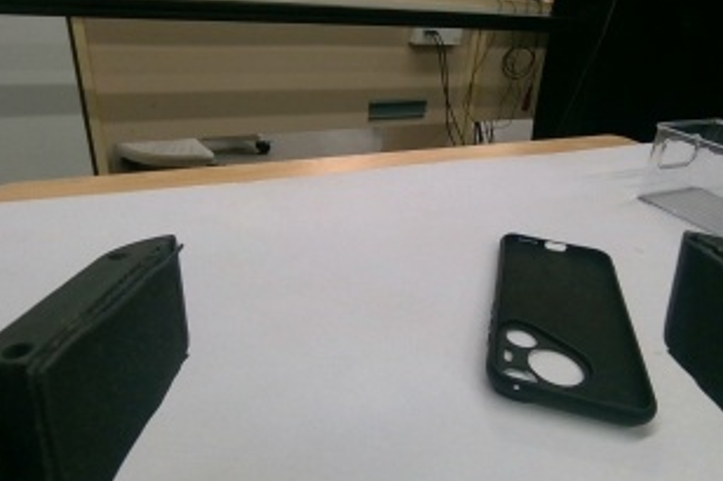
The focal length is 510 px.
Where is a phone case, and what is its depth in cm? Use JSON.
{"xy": [564, 322], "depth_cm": 29.6}
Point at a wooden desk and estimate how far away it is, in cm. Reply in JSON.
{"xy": [285, 71], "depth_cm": 146.9}
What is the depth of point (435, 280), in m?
0.33
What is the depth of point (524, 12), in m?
1.42
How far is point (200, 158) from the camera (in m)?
1.91
